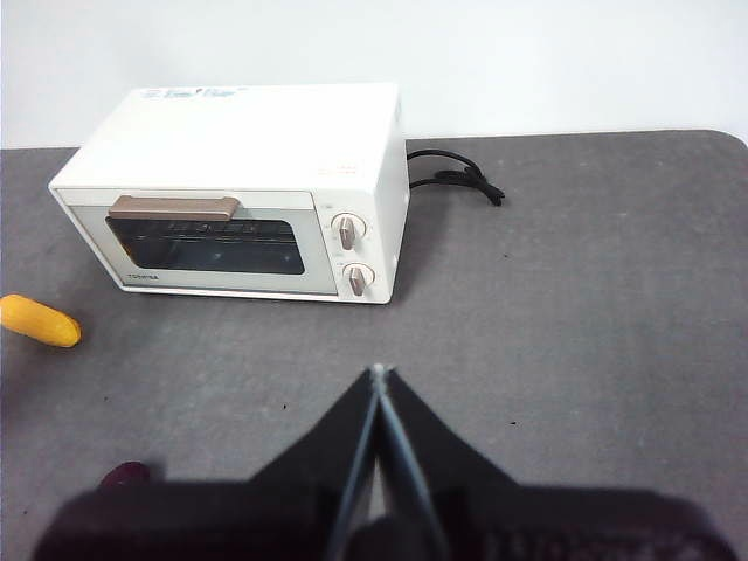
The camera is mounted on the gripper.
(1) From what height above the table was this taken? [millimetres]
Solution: 518
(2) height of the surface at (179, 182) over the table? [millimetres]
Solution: 203
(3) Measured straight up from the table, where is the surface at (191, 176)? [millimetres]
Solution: 204
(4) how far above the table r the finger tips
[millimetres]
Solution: 402
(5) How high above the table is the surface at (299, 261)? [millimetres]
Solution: 89
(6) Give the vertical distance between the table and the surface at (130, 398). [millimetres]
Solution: 0
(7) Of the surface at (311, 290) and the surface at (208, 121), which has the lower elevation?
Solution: surface at (311, 290)
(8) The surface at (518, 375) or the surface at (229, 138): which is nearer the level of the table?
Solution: surface at (518, 375)
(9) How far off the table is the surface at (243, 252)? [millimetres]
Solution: 87
